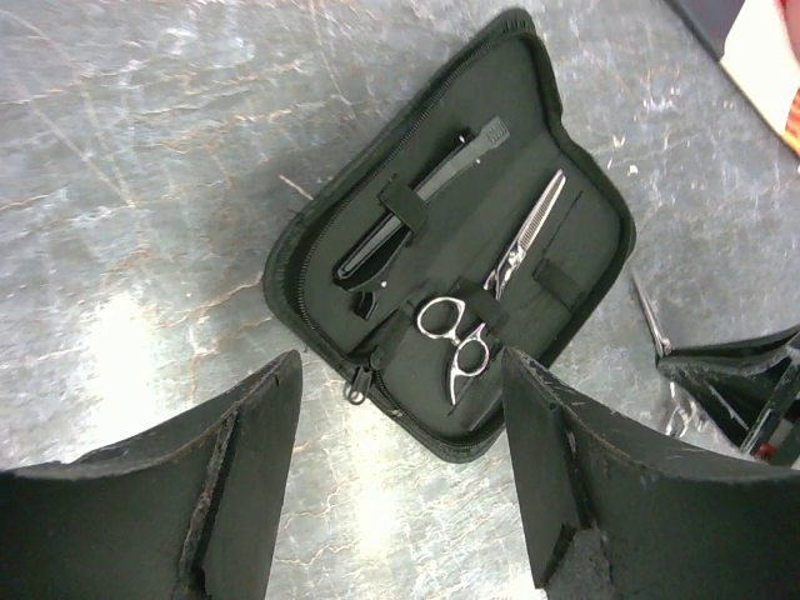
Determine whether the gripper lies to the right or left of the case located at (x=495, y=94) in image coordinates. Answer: left
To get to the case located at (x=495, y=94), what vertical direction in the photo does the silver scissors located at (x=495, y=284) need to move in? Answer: up
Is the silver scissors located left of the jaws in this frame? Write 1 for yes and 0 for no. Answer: 0
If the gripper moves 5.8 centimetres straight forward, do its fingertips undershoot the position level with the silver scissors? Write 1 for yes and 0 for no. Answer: 1
